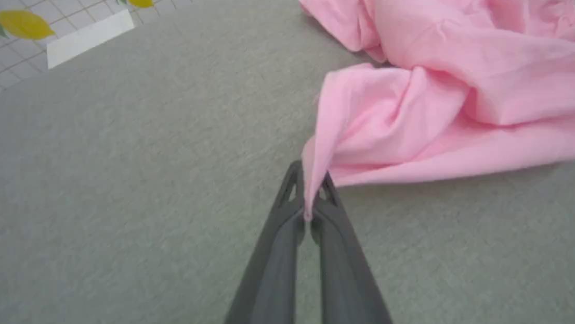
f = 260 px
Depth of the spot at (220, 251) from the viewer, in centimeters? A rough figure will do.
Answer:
That's 15 cm.
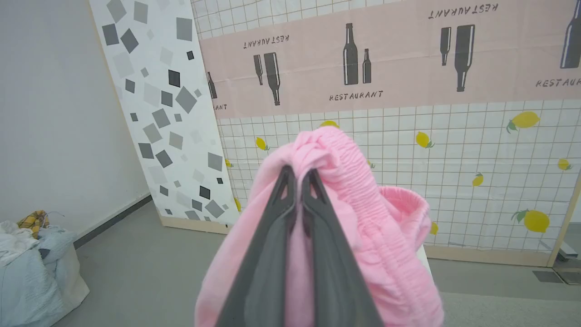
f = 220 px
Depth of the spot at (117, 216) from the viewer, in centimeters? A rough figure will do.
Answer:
That's 132 cm.
